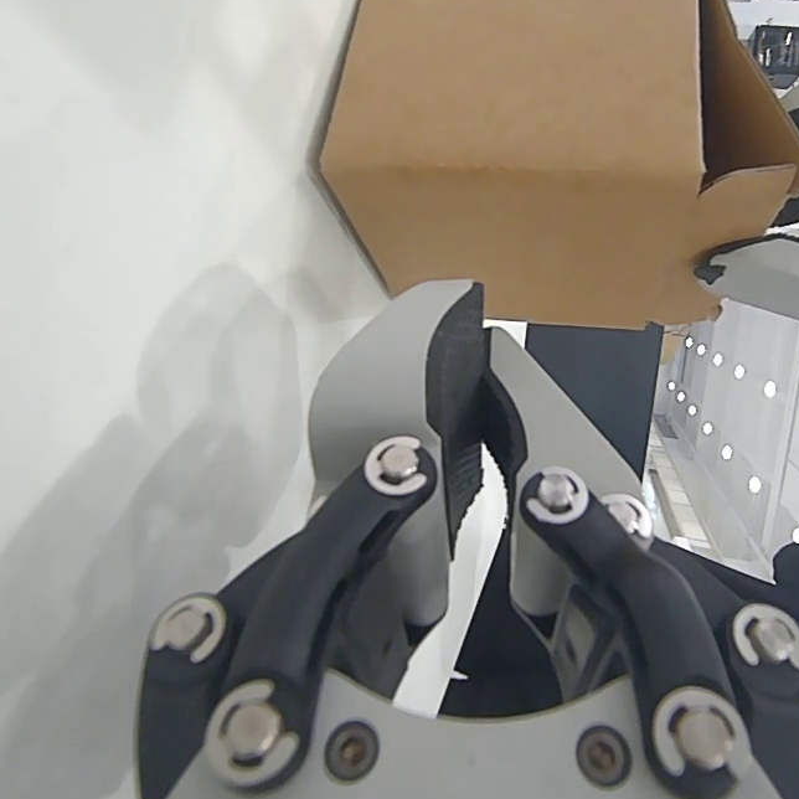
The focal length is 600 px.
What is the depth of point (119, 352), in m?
0.082
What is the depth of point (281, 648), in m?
0.062
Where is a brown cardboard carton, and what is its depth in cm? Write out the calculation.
Position in the image: (553, 119)
Endpoints: (326, 131), (785, 116)
Apparent size = √((785 - 326)² + (131 - 116)²) = 459 px
Physical size ≈ 10.3 cm
Depth = focal length · physical size / apparent size = 600 · 10.3 / 459 = 13.5 cm
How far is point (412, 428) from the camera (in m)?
0.089
